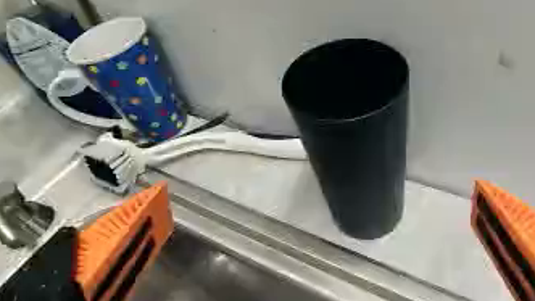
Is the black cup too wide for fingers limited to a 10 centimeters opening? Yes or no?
no
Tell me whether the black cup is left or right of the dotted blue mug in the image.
right
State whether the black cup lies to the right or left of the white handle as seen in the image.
right
